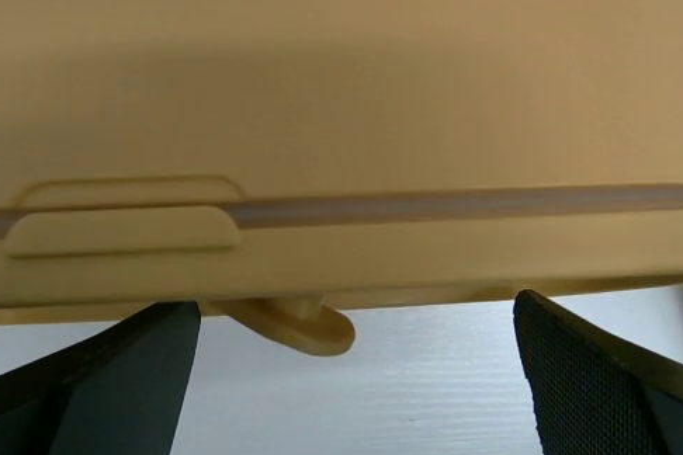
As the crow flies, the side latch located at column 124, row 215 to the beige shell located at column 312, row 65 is 39 mm.
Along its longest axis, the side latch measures 35 mm.
